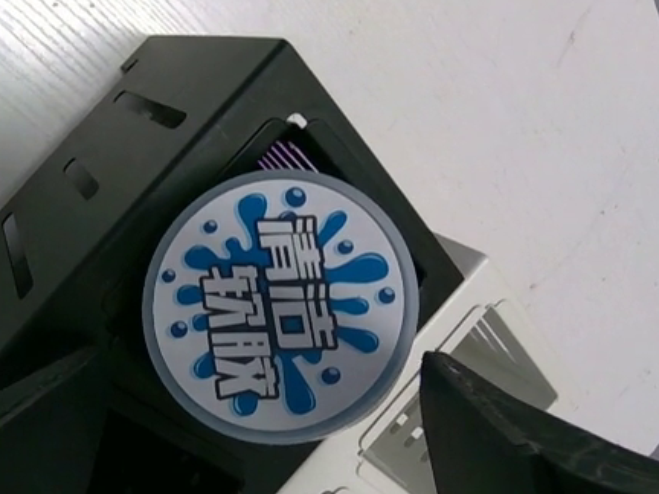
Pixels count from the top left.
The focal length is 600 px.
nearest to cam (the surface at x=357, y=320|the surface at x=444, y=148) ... The surface at x=357, y=320
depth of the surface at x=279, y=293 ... 13 centimetres
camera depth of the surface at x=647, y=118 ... 45 centimetres
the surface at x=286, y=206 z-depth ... 14 centimetres
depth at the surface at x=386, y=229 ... 14 centimetres
